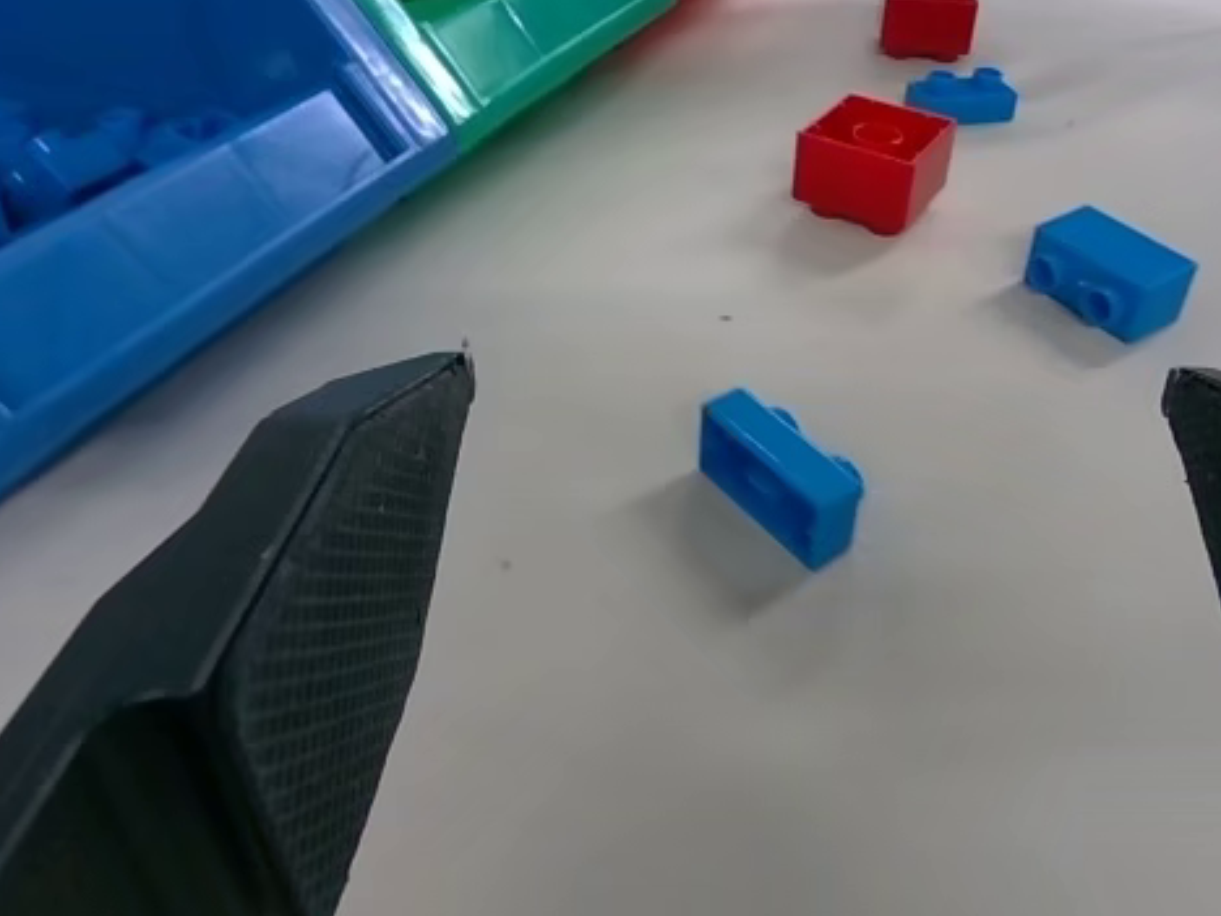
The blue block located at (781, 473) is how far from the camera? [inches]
6.8
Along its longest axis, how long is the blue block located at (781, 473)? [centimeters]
3.5
